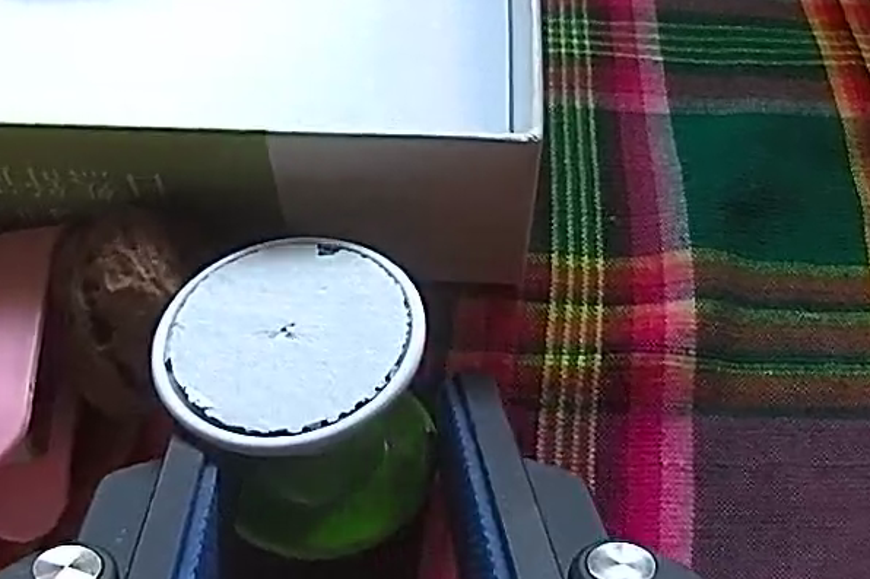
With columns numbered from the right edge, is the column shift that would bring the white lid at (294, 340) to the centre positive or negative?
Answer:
negative
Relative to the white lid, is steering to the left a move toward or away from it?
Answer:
toward
